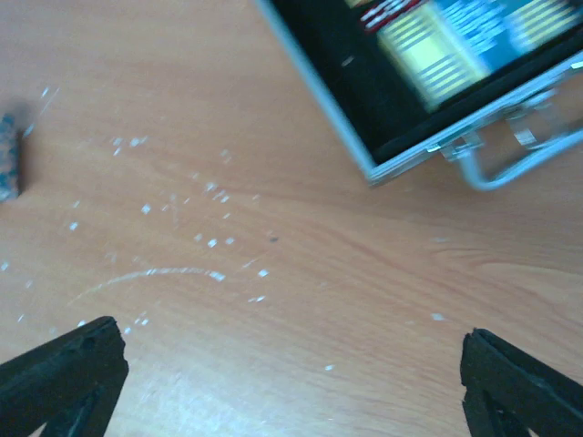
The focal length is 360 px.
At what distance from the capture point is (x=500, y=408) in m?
0.080

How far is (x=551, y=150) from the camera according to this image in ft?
0.704

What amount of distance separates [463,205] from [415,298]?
6.7 centimetres

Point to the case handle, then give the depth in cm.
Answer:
(516, 167), 21.8 cm

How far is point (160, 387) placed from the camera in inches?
9.88

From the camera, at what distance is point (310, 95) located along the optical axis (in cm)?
26.5

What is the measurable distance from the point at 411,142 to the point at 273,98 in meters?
0.115

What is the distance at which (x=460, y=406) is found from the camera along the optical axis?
0.681ft

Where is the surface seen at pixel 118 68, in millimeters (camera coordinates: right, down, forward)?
(-152, -130, 311)

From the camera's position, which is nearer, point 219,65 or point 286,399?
point 286,399

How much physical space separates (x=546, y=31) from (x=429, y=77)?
0.070 m

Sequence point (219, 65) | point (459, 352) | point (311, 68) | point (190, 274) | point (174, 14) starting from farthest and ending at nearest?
point (174, 14), point (219, 65), point (190, 274), point (311, 68), point (459, 352)

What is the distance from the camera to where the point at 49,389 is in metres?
0.066

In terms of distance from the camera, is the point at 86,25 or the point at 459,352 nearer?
the point at 459,352

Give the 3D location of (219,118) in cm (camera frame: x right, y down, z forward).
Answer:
(-5.6, -7.7, 27.9)

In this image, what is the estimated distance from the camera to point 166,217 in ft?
0.898

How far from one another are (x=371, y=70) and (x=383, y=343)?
0.182 meters

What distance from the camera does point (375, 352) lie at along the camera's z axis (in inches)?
8.80
